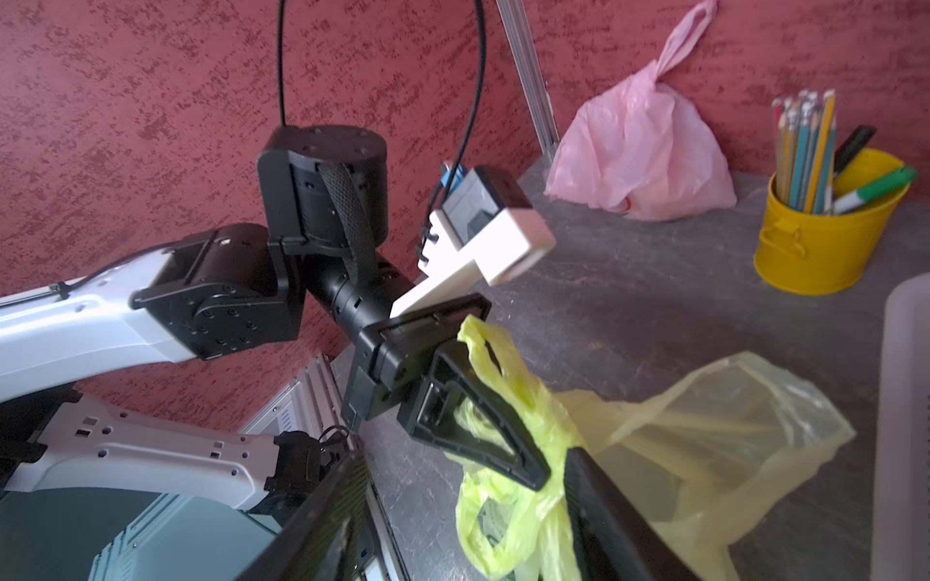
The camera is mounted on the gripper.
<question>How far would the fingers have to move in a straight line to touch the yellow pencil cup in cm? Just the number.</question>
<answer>43.9</answer>
